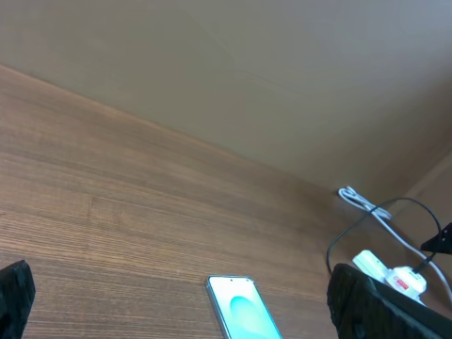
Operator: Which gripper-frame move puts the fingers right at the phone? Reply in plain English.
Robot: The arm brings its fingertips to the phone by translating the gripper 65 mm to the right, 214 mm down and 146 mm forward.
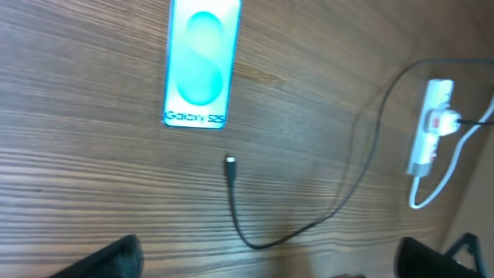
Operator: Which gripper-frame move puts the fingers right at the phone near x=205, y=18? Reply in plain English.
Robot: The arm brings its fingertips to the phone by translating the gripper 67 mm to the left, 72 mm up and 236 mm forward.
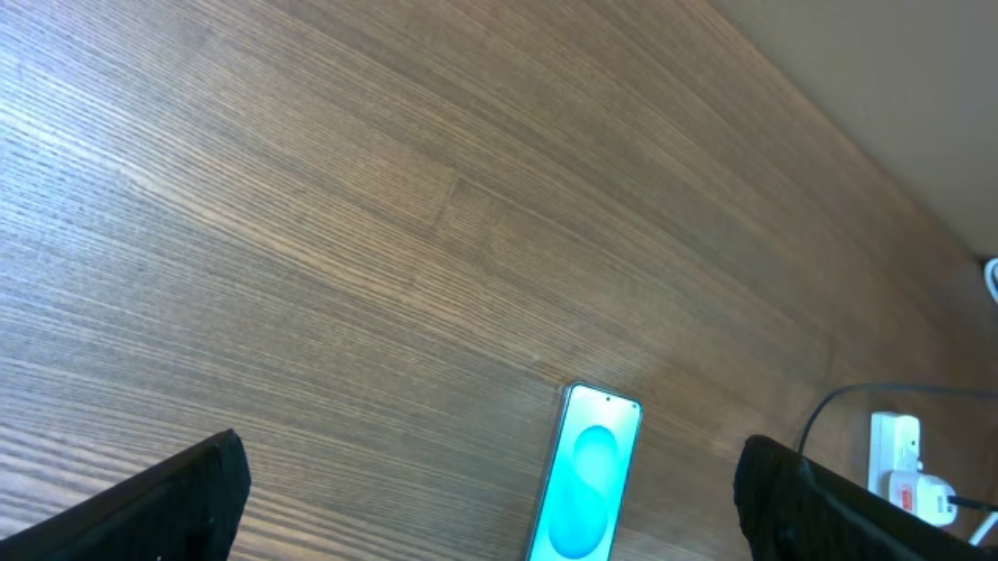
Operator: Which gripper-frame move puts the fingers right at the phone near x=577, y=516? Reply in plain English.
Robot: The arm brings its fingertips to the phone by translating the gripper 56 mm to the right, 237 mm down and 179 mm forward.
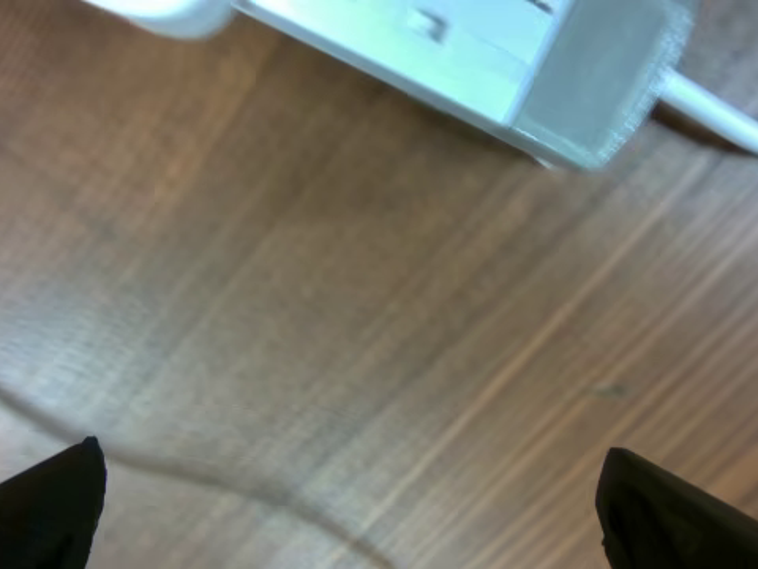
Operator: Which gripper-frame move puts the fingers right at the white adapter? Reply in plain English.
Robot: The arm brings its fingertips to the white adapter by translating the gripper 47 mm to the right, 67 mm up and 61 mm forward.
